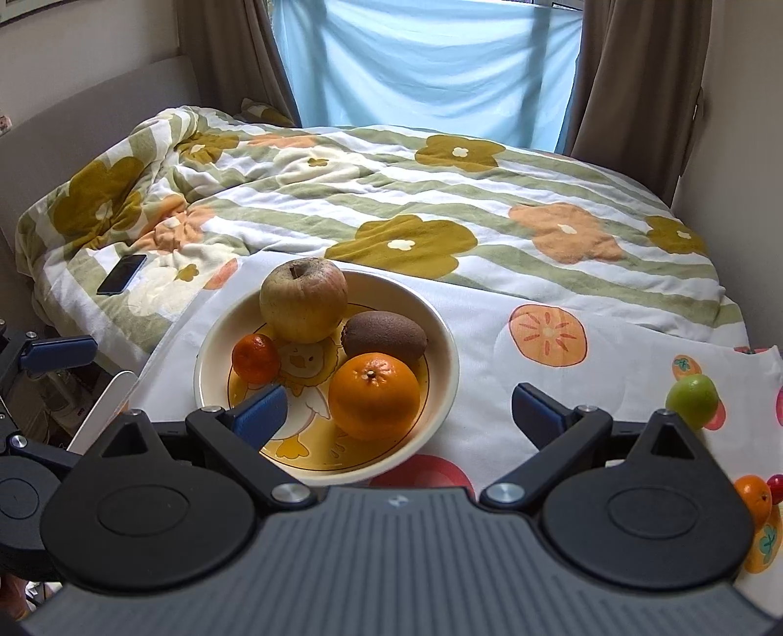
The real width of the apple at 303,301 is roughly 7.0 centimetres.
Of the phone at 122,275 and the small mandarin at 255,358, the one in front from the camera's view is the small mandarin.
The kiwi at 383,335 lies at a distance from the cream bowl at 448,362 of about 5.1 centimetres.
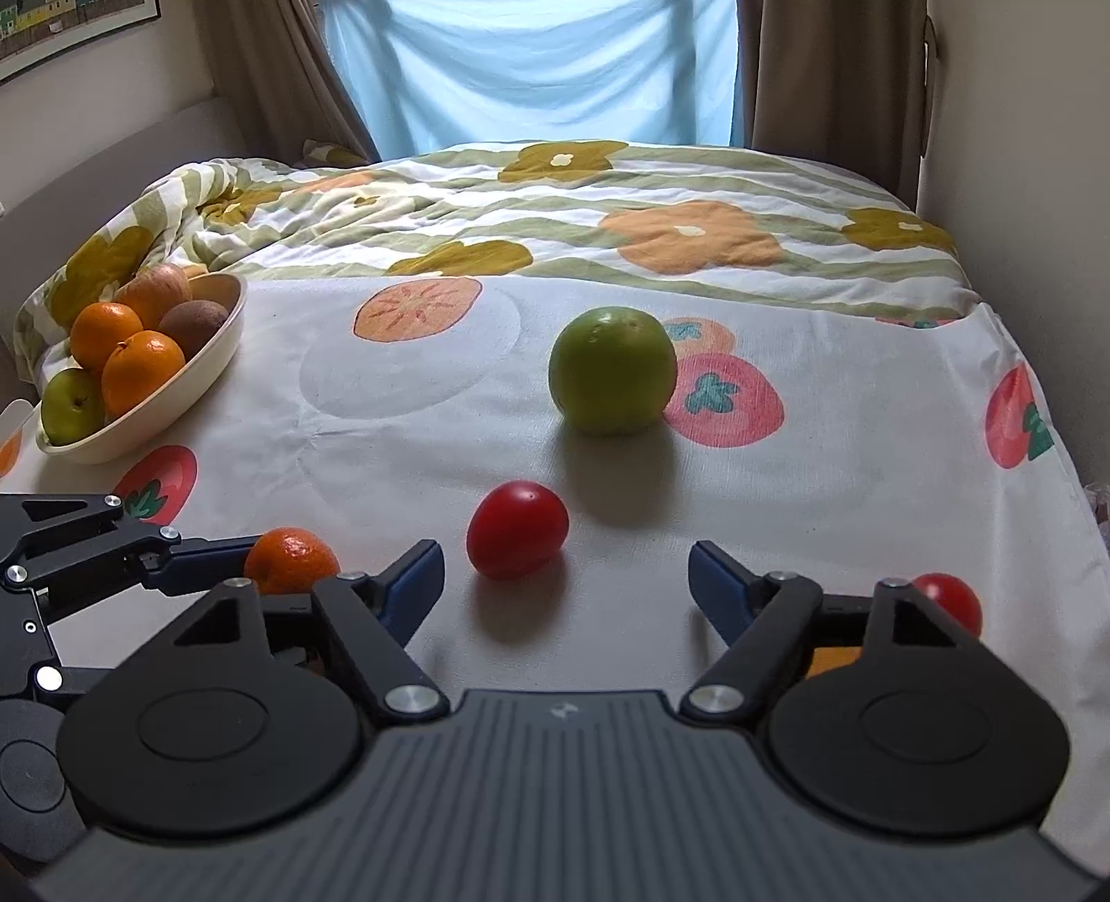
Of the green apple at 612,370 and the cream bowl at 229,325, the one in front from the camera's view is the green apple.
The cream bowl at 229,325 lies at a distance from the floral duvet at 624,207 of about 72.7 centimetres.
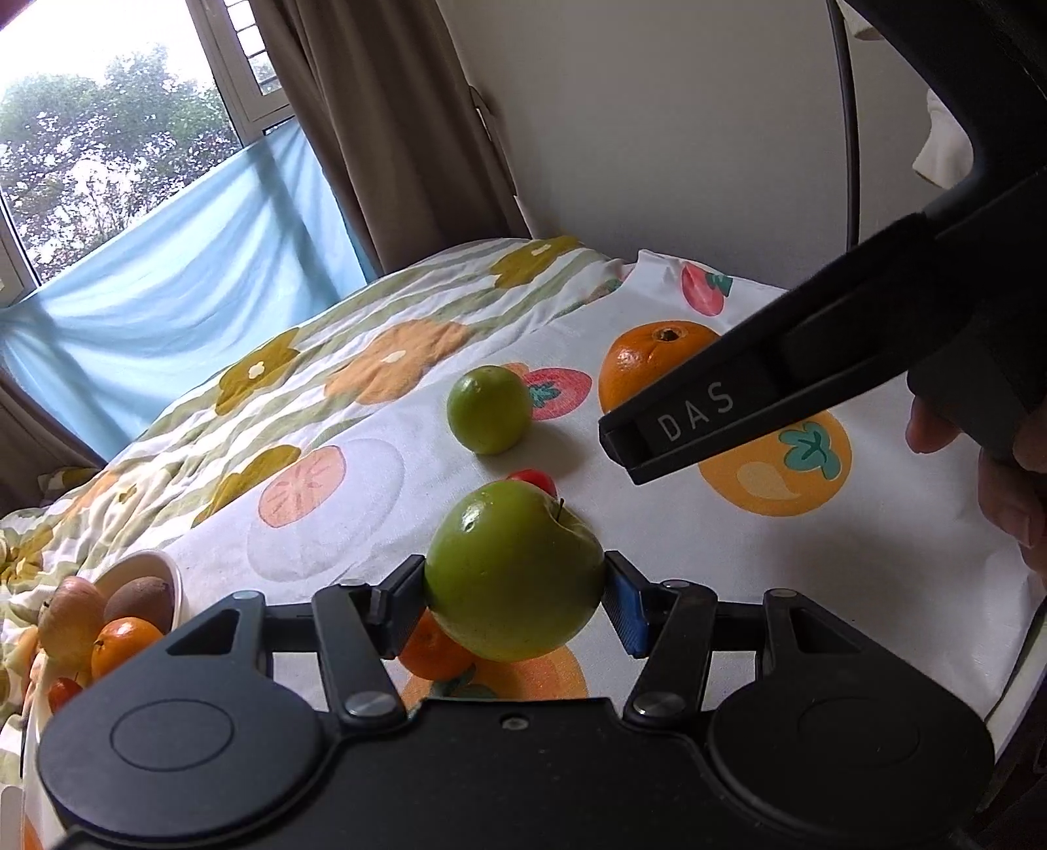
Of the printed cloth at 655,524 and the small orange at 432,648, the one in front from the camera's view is the small orange.
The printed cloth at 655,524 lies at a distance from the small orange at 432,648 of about 11.6 centimetres.
